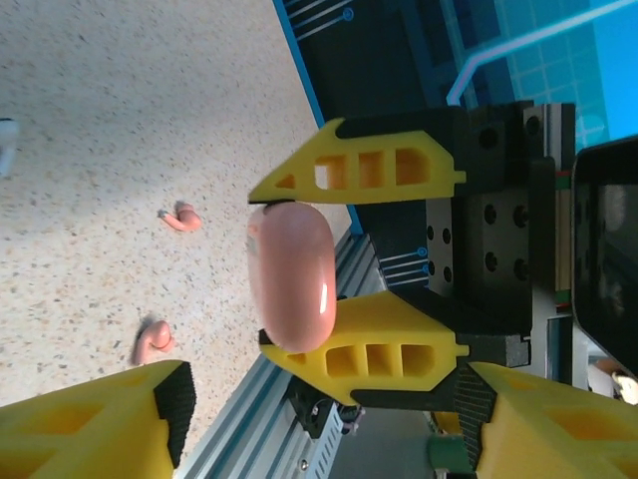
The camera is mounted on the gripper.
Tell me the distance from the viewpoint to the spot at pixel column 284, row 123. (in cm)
The depth is 52.7 centimeters.
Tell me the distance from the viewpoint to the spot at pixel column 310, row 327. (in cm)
The depth is 10.6 centimeters.
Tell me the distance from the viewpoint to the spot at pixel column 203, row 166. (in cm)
The depth is 35.4 centimeters.
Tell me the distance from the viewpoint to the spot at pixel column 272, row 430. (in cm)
The depth is 36.0 centimeters.
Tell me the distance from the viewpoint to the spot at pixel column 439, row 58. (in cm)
The depth is 60.3 centimeters.
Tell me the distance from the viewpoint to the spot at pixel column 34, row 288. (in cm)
The depth is 20.6 centimeters.
